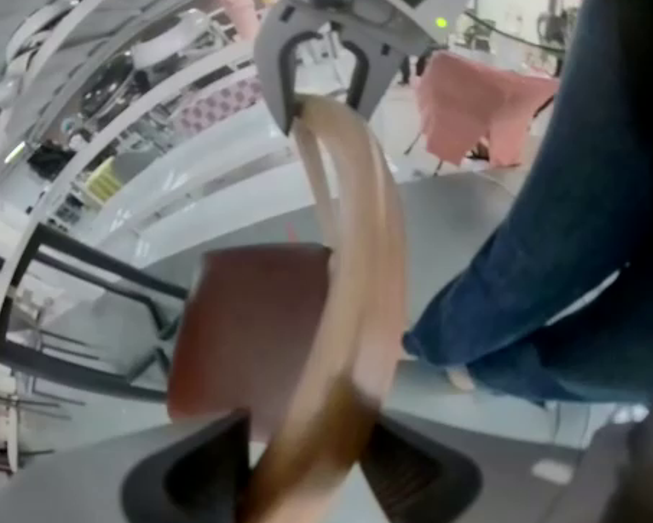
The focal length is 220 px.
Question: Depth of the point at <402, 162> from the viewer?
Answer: approx. 157.5 cm

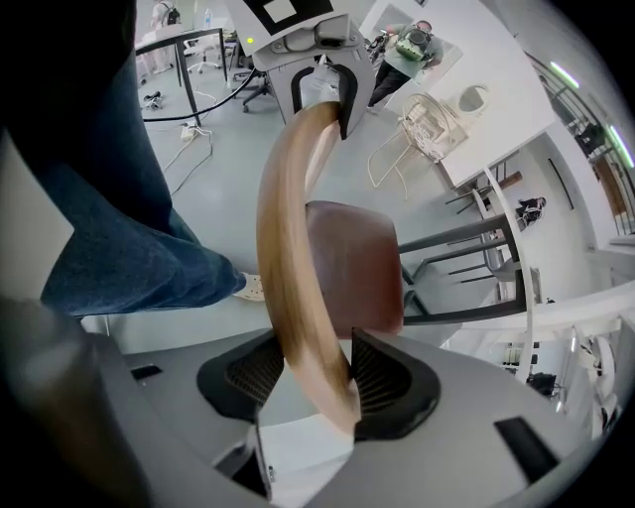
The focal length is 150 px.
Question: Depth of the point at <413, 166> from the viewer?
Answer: approx. 151.0 cm

